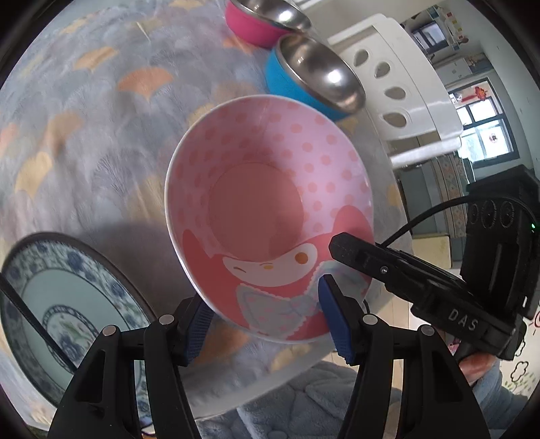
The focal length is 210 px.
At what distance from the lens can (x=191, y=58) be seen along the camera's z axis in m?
0.161

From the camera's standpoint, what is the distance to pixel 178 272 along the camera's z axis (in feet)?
0.457

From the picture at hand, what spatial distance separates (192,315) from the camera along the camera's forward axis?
7.8 centimetres

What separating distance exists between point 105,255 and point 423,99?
52.7 cm

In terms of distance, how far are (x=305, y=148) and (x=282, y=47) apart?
13.5 cm

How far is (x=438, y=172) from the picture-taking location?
1306 millimetres

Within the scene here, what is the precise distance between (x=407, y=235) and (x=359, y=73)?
14.23 inches

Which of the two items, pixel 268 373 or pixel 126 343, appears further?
pixel 268 373

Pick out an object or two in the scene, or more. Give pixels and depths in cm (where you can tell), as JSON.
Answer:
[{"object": "blue-and-white plate", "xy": [68, 304]}, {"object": "pink polka-dot bowl", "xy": [266, 216], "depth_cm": 15.6}, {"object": "table", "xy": [84, 134]}, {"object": "blue steel bowl", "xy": [313, 78], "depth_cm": 19.1}, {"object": "pink steel bowl", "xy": [263, 20]}]

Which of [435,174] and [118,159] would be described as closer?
[118,159]

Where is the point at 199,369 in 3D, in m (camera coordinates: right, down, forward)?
(-0.057, 0.119, 0.135)

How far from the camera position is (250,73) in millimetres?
193

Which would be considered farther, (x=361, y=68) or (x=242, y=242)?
(x=361, y=68)

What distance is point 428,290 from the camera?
0.262ft

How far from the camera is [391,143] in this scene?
34.4cm

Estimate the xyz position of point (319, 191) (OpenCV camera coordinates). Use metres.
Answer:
(0.040, -0.027, 0.159)

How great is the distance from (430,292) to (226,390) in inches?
6.96

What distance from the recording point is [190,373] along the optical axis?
0.130m
